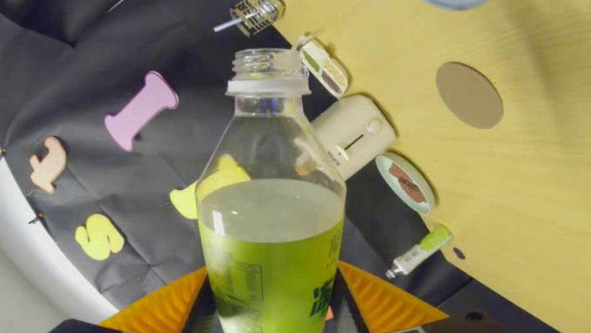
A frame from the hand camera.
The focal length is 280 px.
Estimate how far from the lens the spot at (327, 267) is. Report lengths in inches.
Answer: 4.4
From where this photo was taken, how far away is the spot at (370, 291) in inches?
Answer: 4.4
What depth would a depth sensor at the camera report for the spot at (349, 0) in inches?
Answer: 14.4
